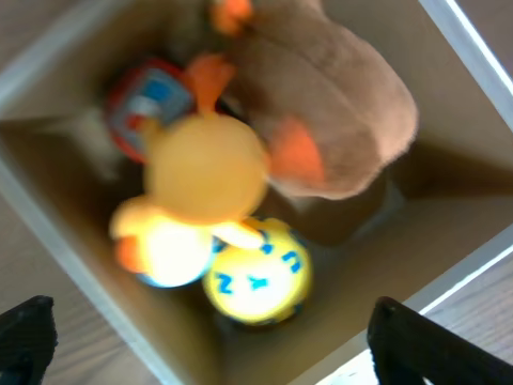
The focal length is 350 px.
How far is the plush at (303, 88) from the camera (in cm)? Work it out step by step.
Real size ≈ 6.5 cm
Opposite edges: (248, 119), (374, 49)
Apparent size = sqrt((374 - 248)^2 + (119 - 49)^2) = 144 px
Distance = focal length * real size / apparent size = 350 * 6.5 / 144 = 15.8 cm
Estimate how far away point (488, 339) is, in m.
0.248
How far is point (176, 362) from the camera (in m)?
0.166
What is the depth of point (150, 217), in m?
0.180
